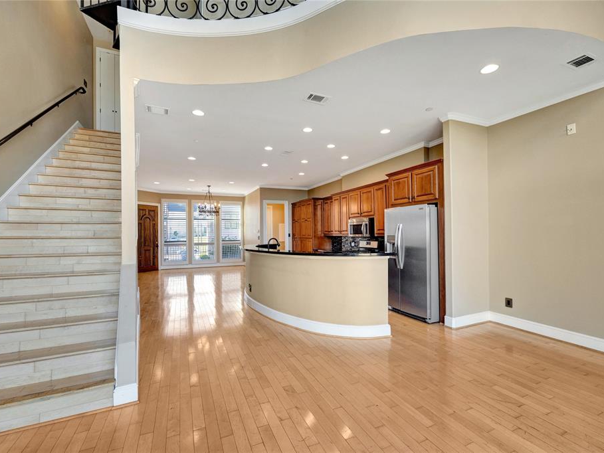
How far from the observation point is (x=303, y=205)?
8579 millimetres

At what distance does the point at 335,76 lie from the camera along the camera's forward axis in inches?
111

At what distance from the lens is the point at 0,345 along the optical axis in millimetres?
2141

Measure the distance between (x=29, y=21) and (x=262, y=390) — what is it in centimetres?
562

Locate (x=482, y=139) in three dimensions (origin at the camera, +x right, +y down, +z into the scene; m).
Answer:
(2.69, -1.30, 4.09)

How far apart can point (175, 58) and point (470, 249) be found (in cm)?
450

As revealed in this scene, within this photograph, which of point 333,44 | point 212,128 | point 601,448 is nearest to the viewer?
point 601,448

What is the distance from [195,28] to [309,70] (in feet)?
4.64

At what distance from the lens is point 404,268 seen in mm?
4370

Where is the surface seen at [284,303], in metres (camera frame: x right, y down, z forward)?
(-0.26, 1.13, 4.02)

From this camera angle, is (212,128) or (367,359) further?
(212,128)

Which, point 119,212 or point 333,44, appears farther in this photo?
point 119,212

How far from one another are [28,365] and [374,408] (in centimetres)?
266

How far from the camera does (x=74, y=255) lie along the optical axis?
292cm

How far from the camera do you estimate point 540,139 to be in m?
3.51

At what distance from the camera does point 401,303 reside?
4476 millimetres

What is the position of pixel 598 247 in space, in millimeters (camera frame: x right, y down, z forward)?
(3259, 230, 3035)

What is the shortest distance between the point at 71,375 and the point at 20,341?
519 millimetres

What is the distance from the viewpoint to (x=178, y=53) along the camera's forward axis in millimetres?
2993

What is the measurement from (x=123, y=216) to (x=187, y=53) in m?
1.91

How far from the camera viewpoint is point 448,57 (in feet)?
8.28

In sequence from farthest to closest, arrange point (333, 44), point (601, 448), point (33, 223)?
1. point (33, 223)
2. point (333, 44)
3. point (601, 448)

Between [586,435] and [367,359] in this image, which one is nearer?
[586,435]
